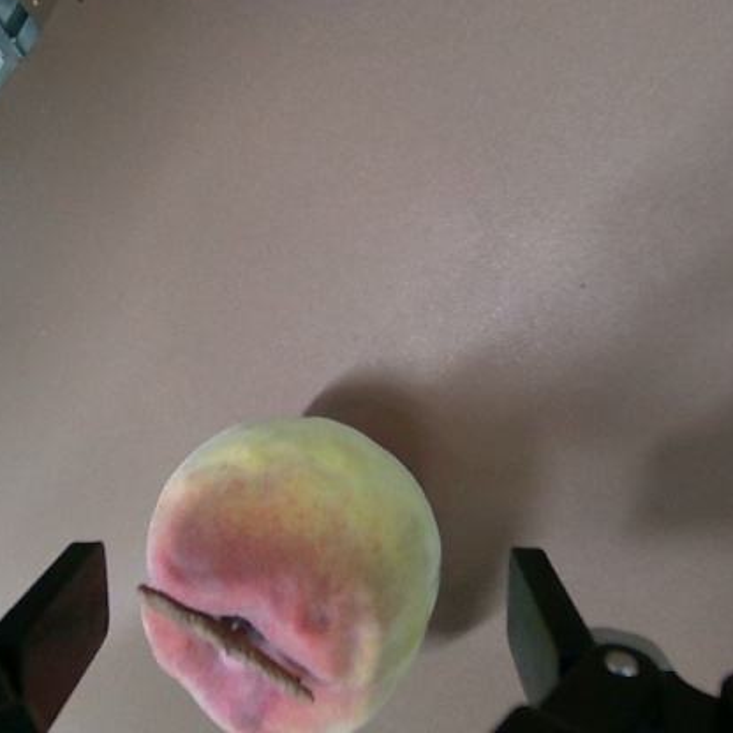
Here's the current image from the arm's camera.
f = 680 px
On the wrist cam picture, the peach is away from where the fingers aim, vertically, by 1.0 cm up.
Measured sideways from the fingers, the position of the peach is 0.4 cm left.
